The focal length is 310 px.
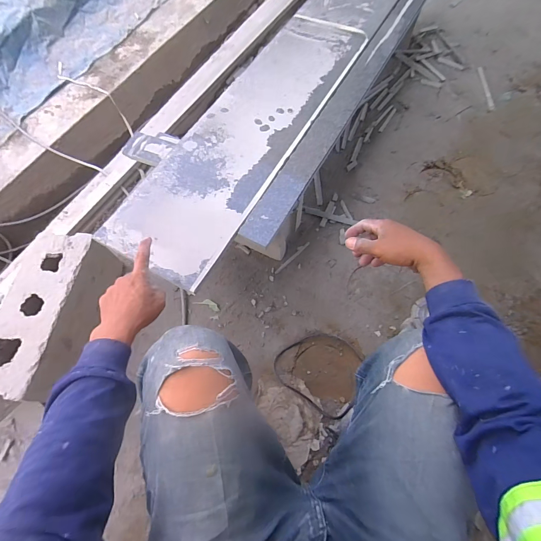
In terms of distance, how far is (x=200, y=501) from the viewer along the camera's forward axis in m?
0.343

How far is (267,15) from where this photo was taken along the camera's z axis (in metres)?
1.361

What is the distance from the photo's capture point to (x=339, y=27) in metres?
1.005

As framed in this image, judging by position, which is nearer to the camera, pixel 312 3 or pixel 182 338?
pixel 182 338

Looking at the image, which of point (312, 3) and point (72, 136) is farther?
point (72, 136)

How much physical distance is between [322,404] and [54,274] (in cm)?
71.9

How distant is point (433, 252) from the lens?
445 millimetres

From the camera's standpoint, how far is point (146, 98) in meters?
1.411

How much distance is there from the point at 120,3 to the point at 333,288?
1718 mm

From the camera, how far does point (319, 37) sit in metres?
0.979

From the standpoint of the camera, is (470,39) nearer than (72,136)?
No

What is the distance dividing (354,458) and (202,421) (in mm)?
233

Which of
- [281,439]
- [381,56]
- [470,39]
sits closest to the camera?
[281,439]

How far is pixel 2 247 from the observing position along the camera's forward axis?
3.600ft

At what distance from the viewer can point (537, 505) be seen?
0.264 m

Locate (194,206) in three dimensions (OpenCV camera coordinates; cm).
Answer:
(-17.6, -14.8, 70.6)

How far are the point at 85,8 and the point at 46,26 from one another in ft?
0.678

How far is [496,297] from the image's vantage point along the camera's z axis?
0.907 m

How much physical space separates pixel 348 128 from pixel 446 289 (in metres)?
0.928

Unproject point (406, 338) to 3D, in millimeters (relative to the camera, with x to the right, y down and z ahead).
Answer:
(198, 99, 449)

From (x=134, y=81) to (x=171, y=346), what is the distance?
4.638 ft

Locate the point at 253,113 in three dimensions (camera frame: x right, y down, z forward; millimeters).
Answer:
(-45, -425, 831)

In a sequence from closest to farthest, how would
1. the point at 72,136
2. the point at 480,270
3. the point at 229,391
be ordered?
the point at 229,391 < the point at 480,270 < the point at 72,136
